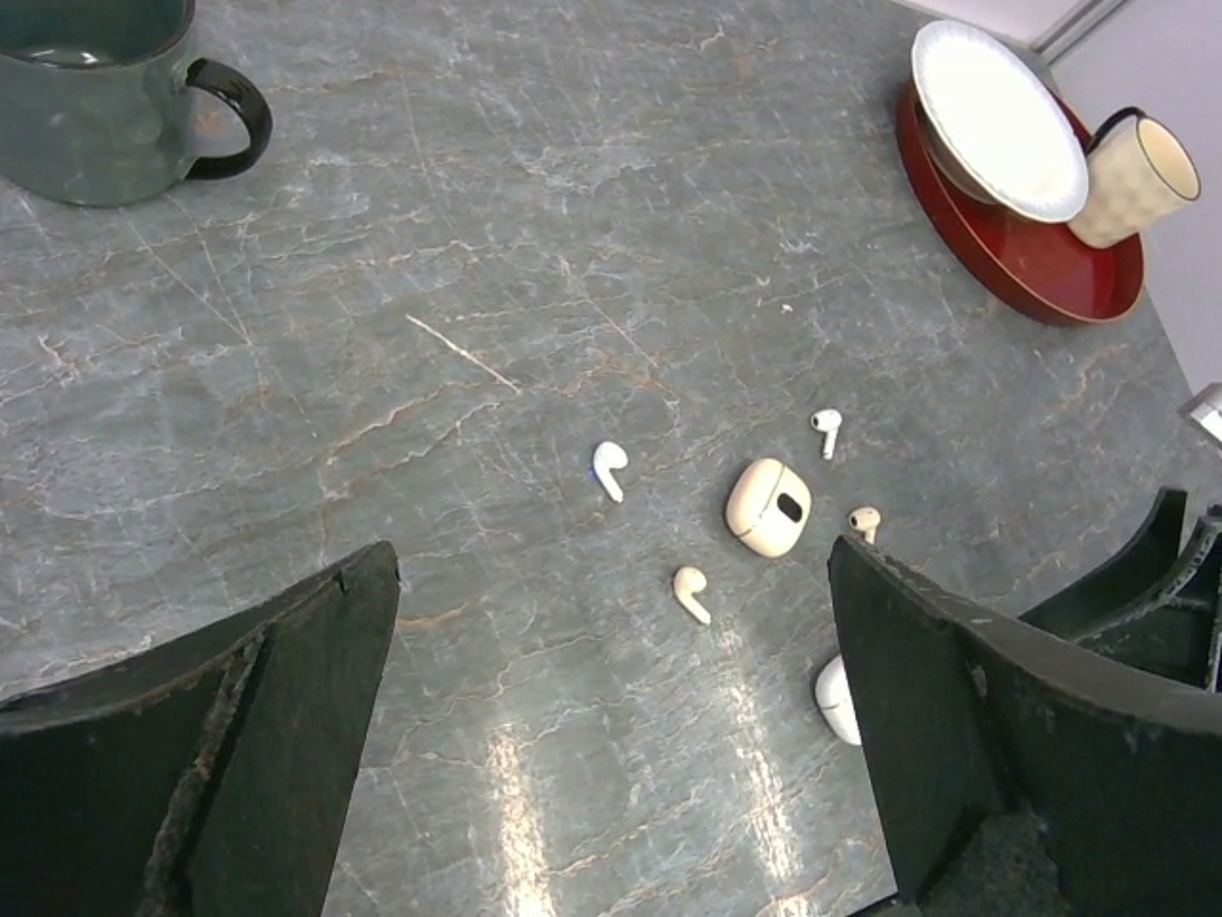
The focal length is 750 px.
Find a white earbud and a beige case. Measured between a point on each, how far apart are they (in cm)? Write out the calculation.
White earbud: at (690, 581), depth ≈ 38.7 cm
Beige case: at (770, 501), depth ≈ 41.2 cm
Difference in the image plane ≈ 6.1 cm
Depth difference = 41.2 − 38.7 = 2.5 cm
Total distance = √(difference in the image plane² + depth difference²) = √(6.1² + 2.5²) = 6.6 cm
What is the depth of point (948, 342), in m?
0.575
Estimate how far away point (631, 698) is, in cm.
36.4
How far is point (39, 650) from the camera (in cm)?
26.8
